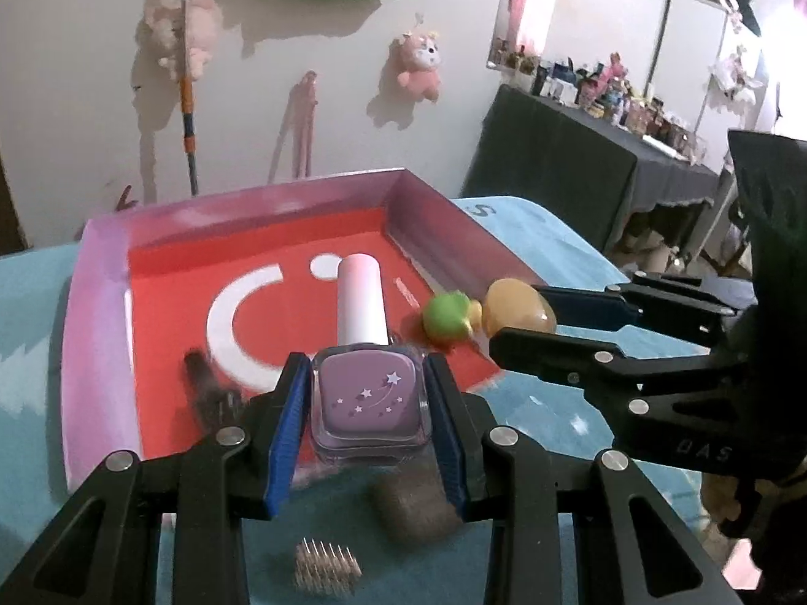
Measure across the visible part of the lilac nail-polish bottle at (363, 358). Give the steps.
Actual size ≈ 3.3 cm
Edges: (314, 358), (421, 358)
Size in the image = 421 − 314 = 107 px
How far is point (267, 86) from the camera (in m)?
1.043
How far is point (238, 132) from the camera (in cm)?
110.0
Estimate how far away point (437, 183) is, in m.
1.557
